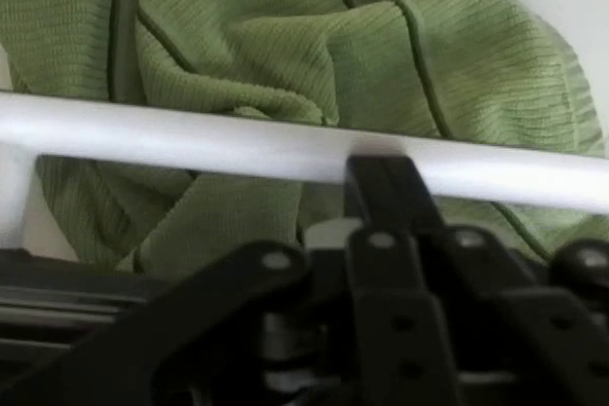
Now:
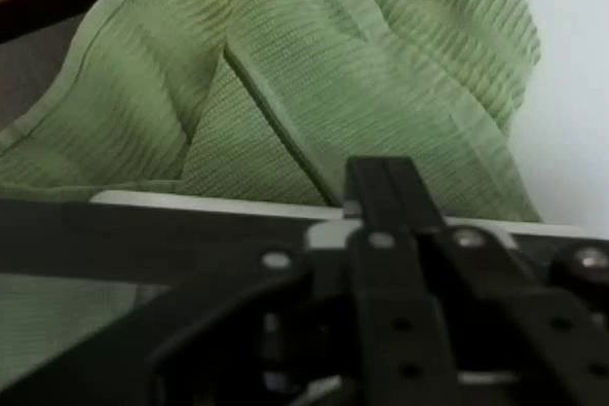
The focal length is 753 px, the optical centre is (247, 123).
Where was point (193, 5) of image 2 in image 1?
out of view
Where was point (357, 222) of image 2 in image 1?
on the gripper
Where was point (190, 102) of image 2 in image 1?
out of view
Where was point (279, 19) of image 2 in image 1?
out of view
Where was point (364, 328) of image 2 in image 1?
on the gripper
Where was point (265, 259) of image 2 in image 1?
on the gripper
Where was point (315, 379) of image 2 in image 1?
on the gripper
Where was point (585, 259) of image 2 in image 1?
on the gripper
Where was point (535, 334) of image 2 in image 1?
on the gripper
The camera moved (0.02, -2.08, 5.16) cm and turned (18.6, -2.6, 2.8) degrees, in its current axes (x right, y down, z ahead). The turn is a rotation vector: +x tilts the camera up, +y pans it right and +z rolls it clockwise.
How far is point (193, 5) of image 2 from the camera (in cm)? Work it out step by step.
Same point in image 1: out of view, so can't triangulate
Depth by eye ~ 33.2 cm
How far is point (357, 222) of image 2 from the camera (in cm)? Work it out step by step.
Same point in image 1: it moves with the camera, so can't triangulate
Depth by eye ~ 14.3 cm
